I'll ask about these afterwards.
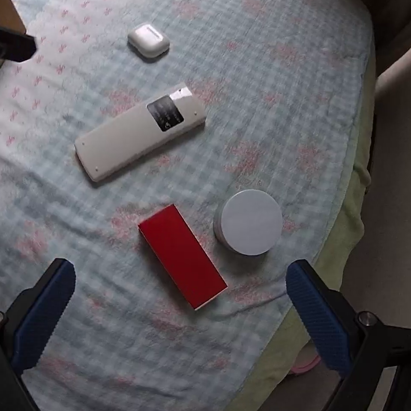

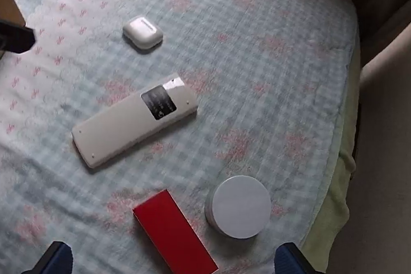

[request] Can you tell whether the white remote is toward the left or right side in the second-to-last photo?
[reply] left
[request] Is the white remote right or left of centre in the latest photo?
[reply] left
